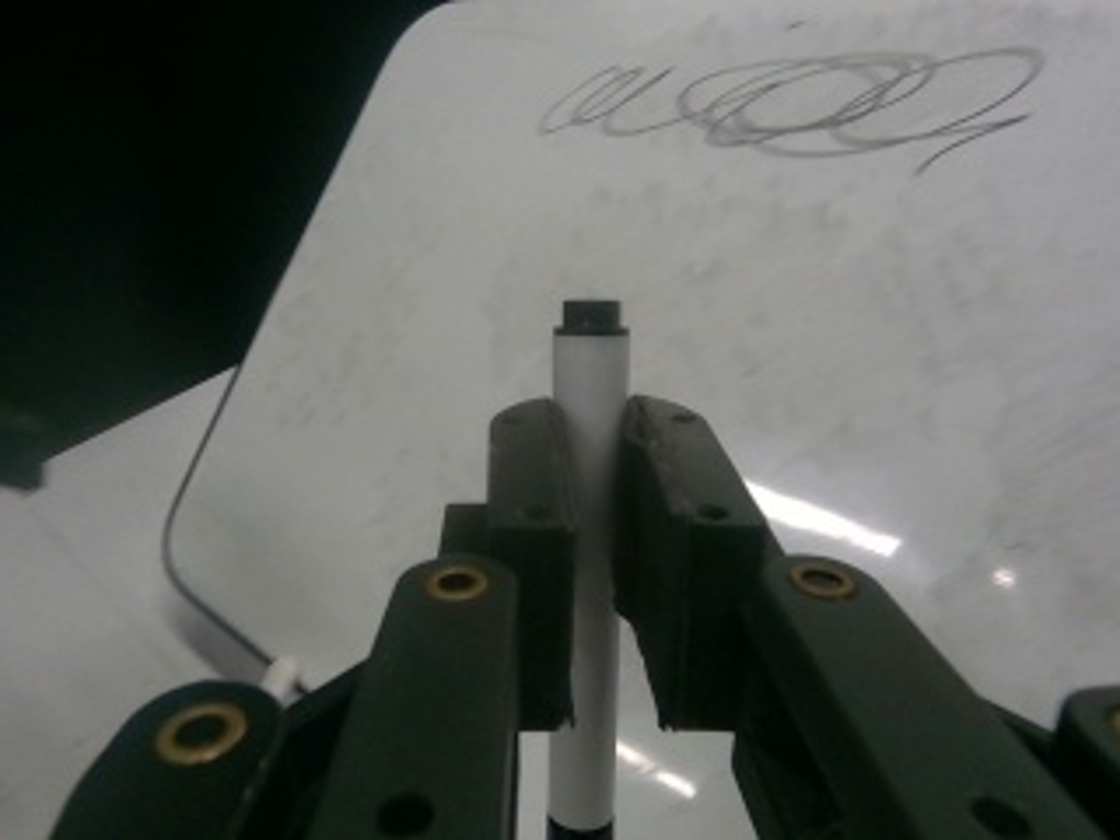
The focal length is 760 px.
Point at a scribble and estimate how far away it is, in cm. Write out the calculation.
Location: (621, 103)
Opposite edges: (540, 128), (995, 109)
Apparent span = √((995 − 540)² + (128 − 109)²) = 455 px
True span ≈ 15.3 cm
Distance from the camera = focal length × true span ÷ apparent span = 760 × 15.3 ÷ 455 = 25.6 cm
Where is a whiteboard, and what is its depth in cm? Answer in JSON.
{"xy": [908, 204], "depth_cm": 20.8}
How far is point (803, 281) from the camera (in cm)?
21.8
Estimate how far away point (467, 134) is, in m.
0.320
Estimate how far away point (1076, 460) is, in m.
0.169
